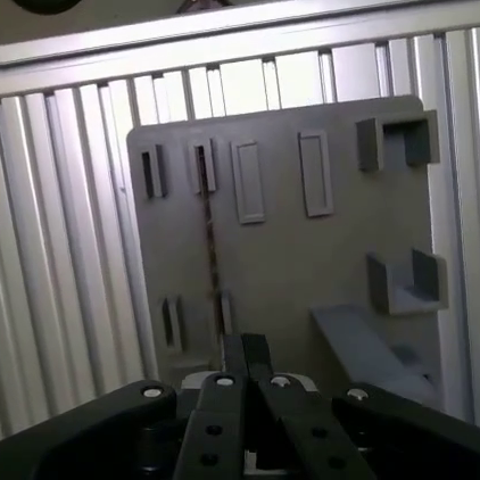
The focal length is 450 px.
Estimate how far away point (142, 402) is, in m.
0.103
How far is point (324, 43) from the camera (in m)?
0.310
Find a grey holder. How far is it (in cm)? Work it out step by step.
Location: (416, 289)
Opposite edges: (369, 285), (445, 278)
Apparent size = √((445 − 369)² + (285 − 278)²) = 76 px
Real size ≈ 4.9 cm
Distance = focal length × real size ÷ apparent size = 450 × 4.9 ÷ 76 = 29.0 cm
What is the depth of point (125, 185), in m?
0.327
